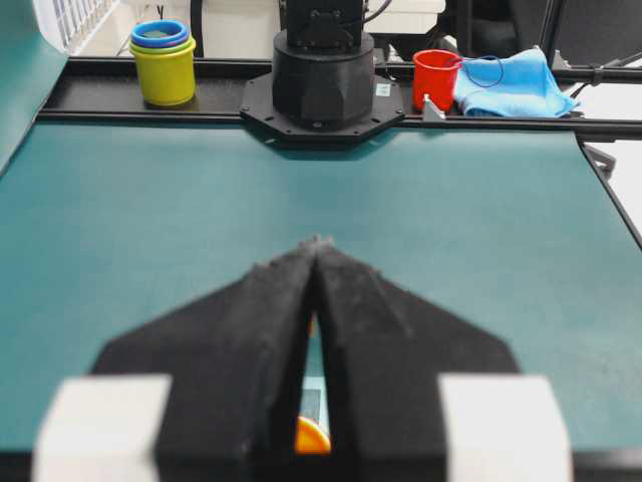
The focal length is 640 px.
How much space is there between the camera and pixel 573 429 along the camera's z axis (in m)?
0.43

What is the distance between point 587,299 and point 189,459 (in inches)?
21.09

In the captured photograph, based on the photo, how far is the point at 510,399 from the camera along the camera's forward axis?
8.8 cm

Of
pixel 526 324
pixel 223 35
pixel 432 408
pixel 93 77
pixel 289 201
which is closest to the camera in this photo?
pixel 432 408

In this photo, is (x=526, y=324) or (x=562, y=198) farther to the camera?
(x=562, y=198)

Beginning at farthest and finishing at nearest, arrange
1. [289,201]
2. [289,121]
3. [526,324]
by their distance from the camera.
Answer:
1. [289,121]
2. [289,201]
3. [526,324]

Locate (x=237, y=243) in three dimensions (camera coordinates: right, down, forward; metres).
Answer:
(-0.071, 0.007, 0.625)

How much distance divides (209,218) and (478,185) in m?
0.31

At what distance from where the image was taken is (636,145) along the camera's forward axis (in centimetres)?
83.6

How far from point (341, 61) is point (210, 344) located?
678 mm

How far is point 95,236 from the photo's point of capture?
2.076ft

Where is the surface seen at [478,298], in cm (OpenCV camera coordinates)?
(14.7, 5.4, 55.4)

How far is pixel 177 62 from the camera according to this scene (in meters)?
0.86

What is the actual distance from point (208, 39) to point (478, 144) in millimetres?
1140

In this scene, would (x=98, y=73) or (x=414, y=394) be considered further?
(x=98, y=73)

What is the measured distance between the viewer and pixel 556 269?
593 millimetres

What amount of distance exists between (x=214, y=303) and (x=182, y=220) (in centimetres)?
55.6

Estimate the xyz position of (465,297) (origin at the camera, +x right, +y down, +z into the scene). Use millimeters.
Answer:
(136, 53, 555)

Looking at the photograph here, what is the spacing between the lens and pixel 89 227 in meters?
0.65

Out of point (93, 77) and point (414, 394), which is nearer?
point (414, 394)

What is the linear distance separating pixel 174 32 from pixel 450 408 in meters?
0.88

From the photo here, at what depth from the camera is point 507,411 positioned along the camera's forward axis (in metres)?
0.09

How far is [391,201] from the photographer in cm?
69.7
